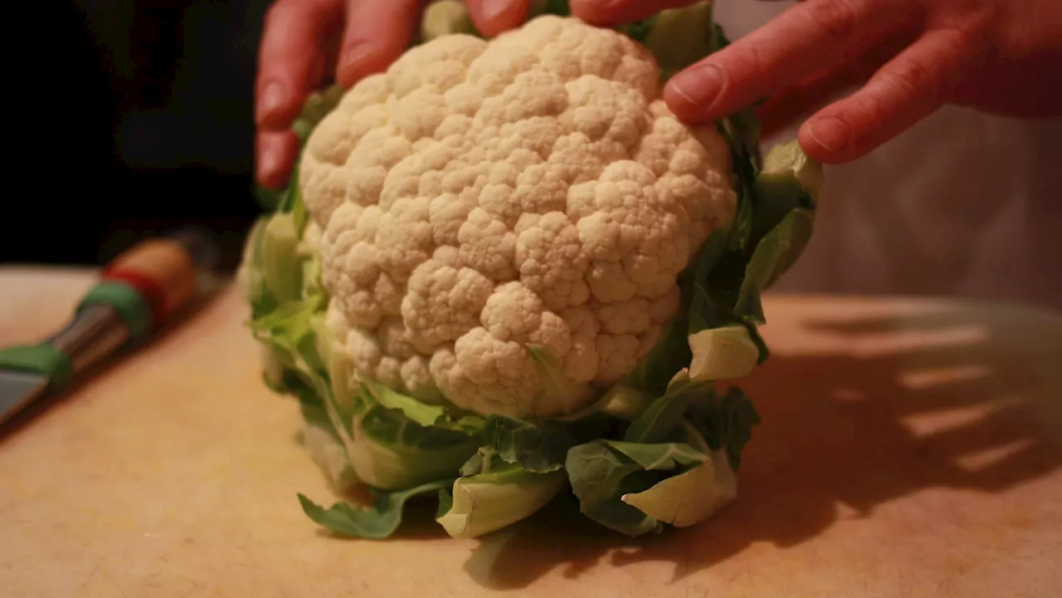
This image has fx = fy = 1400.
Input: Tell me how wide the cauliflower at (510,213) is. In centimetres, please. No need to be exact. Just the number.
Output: 14
